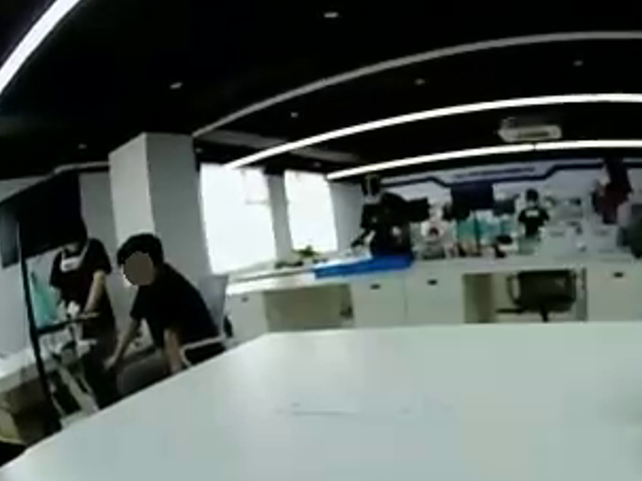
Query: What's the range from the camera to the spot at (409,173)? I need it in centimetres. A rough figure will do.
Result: 552 cm
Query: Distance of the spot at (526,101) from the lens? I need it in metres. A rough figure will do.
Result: 4.23 m
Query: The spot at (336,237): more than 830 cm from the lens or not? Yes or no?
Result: No
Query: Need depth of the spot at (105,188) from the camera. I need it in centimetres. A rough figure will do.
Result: 441 cm
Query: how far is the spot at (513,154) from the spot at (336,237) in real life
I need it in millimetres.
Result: 2380 mm
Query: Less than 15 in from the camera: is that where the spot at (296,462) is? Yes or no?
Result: No
